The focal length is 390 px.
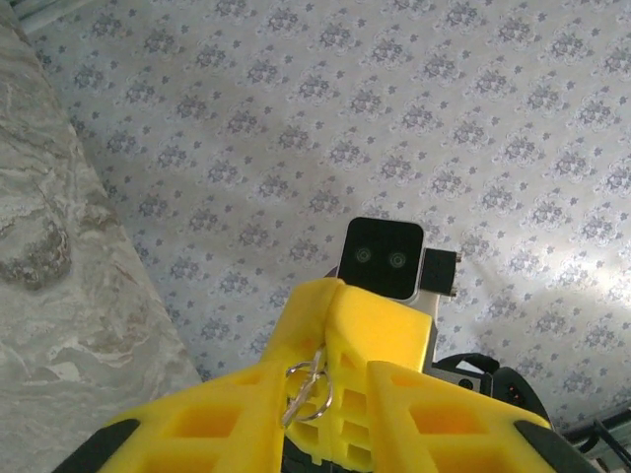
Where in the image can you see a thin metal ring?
(318,375)

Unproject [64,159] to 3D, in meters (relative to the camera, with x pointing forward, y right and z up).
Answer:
(0.515, -0.344, 0.105)

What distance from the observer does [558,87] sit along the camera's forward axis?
0.617m

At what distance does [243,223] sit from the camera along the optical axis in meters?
0.644

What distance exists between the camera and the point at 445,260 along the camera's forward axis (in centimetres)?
20.1

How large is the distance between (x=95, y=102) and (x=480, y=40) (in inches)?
24.97

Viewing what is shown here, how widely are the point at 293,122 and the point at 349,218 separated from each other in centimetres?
18.1

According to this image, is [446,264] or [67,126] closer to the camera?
[446,264]

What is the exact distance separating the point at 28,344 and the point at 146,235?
0.323 metres

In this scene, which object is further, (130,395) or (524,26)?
(524,26)

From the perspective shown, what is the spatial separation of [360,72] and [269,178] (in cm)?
22.6

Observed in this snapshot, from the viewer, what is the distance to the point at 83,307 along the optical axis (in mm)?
426

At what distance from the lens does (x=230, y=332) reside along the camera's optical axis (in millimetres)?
658

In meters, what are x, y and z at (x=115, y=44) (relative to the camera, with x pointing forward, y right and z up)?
(0.622, -0.332, 0.313)

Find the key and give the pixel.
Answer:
(294,403)

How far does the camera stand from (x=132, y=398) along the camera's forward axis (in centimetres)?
43.5

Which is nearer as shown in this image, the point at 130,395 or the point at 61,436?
the point at 61,436

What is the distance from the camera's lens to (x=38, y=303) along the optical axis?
37.0cm

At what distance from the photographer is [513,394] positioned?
0.223 m
